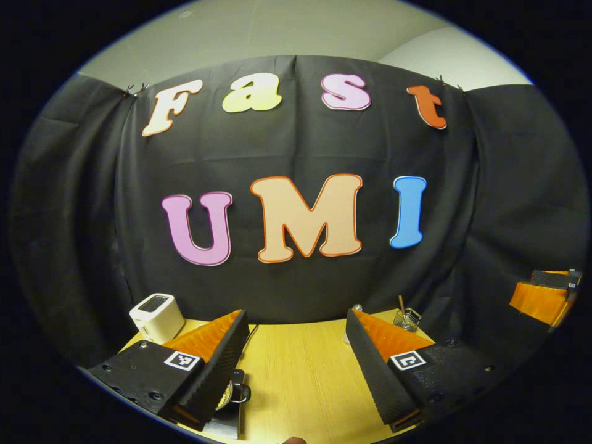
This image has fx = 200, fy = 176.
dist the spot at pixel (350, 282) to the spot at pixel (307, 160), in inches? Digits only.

19.3

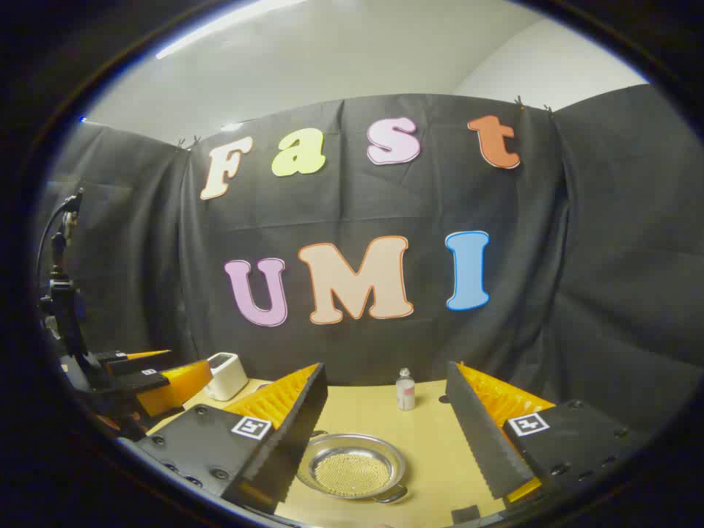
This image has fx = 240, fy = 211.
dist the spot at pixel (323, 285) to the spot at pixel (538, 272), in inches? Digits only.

32.2

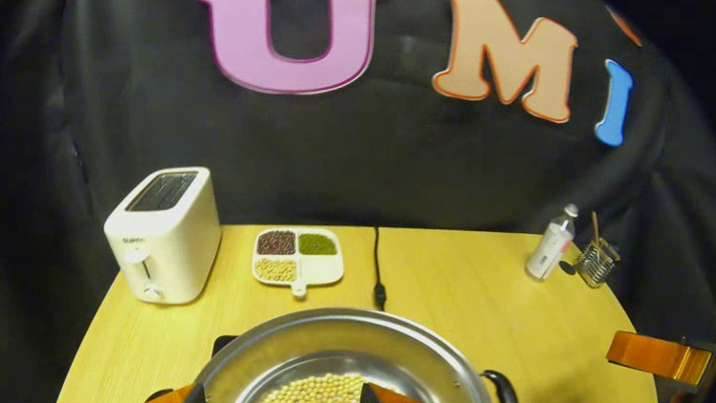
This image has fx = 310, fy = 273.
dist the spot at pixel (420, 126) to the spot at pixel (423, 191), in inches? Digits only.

5.9

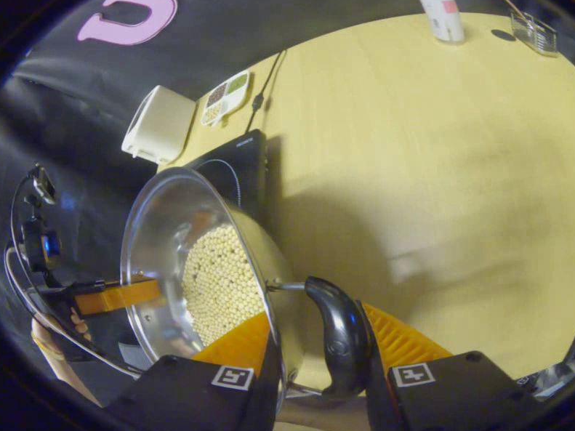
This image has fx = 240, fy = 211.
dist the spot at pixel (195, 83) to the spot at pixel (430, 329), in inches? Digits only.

33.0

